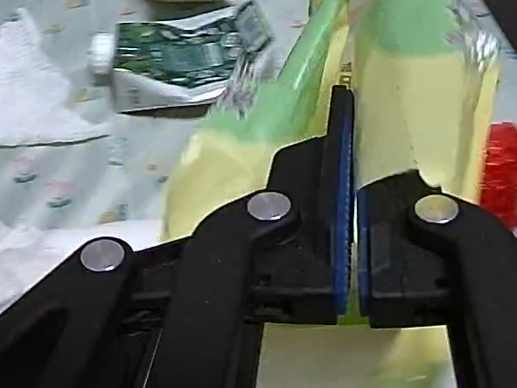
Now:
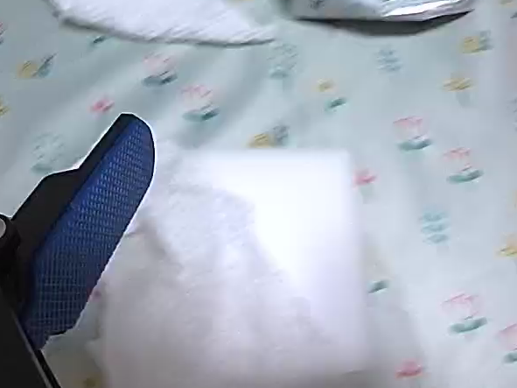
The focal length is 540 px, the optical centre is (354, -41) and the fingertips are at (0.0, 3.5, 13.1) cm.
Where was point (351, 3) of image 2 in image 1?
[161, 96]
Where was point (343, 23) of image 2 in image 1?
[161, 112]
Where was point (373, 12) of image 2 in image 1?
[181, 101]
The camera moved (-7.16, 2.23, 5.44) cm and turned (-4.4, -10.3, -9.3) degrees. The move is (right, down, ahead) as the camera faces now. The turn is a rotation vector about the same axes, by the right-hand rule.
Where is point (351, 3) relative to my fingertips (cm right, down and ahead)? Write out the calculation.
Match in image 1: (161, 96)
Lens distortion: too large to triangulate
Depth ≈ 28.7 cm
Right of the camera = (x - centre x) · depth / focal length = (351 - 354) · 28.7 / 540 = -0.2 cm
Down from the camera = (y - centre y) · depth / focal length = (3 - (-41)) · 28.7 / 540 = 2.3 cm
From the fingertips = (right, down, depth) - fingertips = (-0.2, 2.3, 28.7) - (0.0, 3.5, 13.1) = (-0.2, -1.2, 15.6) cm
Between the fingers? no
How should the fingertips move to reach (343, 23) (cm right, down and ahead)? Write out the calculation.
Match in image 1: (161, 112)
Lens distortion: too large to triangulate
Depth ≈ 31.0 cm
Right of the camera = (x - centre x) · depth / focal length = (343 - 354) · 31.0 / 540 = -0.6 cm
Down from the camera = (y - centre y) · depth / focal length = (23 - (-41)) · 31.0 / 540 = 3.7 cm
From the fingertips = (right, down, depth) - fingertips = (-0.6, 3.7, 31.0) - (0.0, 3.5, 13.1) = (-0.6, 0.2, 17.9) cm
Between the fingers? no
